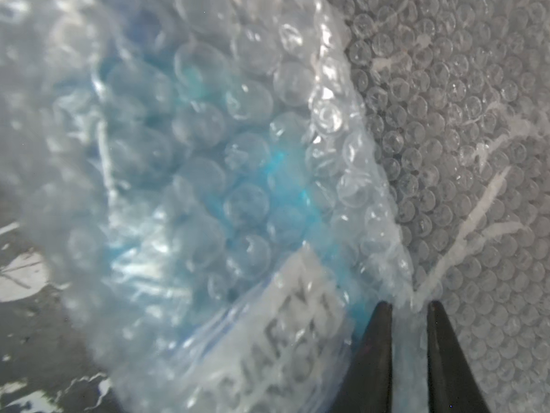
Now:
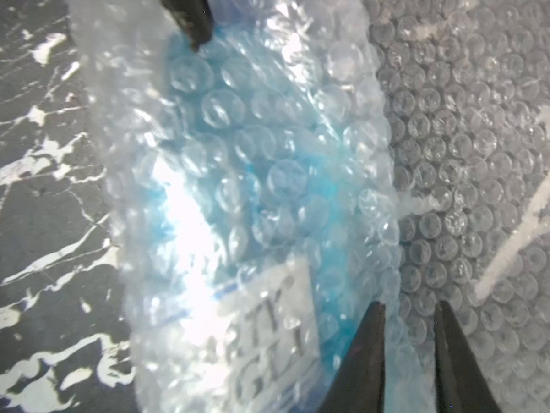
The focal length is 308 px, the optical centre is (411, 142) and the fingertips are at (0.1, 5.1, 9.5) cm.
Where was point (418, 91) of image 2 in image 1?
[377, 117]
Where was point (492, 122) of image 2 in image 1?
[437, 151]
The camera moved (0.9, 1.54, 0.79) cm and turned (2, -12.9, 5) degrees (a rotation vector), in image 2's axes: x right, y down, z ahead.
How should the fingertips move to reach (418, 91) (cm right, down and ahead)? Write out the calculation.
Same point in image 1: (377, 117)
Lens distortion: small
With the camera's turn undone = (377, 117) rotated by (-2, 12.9, -5) degrees = (445, 128)
Shift in y = 128 − 91 = 37 px
Pixels from centre = 128 − 142 = -14 px
Depth = (focal length × move down − pixels from centre × move ahead) / shift = (308 × 1.54 − (-14) × 0.79) / 37 = (474.32 − (-11.06)) / 37 = 485.38 / 37 = 13.1 cm
Right of the camera ≈ 0.3 cm
Down from the camera ≈ -2.0 cm
Offset = (right, down, depth) − fingertips = (0.3, -2.0, 13.1) − (0.1, 5.1, 9.5) = (0.2, -7.1, 3.6) cm
Is that point where the fingertips would close? no
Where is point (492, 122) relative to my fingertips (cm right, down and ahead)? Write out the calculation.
Same point in image 1: (437, 151)
Lens distortion: small
With the camera's turn undone = (437, 151) rotated by (-2, 12.9, -5) degrees = (511, 157)
Shift in y = 157 − 122 = 35 px
Pixels from centre = 157 − 142 = 15 px
Depth = (focal length × move down − pixels from centre × move ahead) / shift = (308 × 1.54 − 15 × 0.79) / 35 = (474.32 − 11.85) / 35 = 462.47 / 35 = 13.2 cm
Right of the camera = (x − centre x) × depth / focal length = (492 − 411) × 13.2 / 308 = 3.5 cm
Down from the camera = (y − centre y) × depth / focal length = (122 − 142) × 13.2 / 308 = -0.9 cm
Offset = (right, down, depth) − fingertips = (3.5, -0.9, 13.2) − (0.1, 5.1, 9.5) = (3.4, -6.0, 3.7) cm
Is that point where the fingertips would close? no
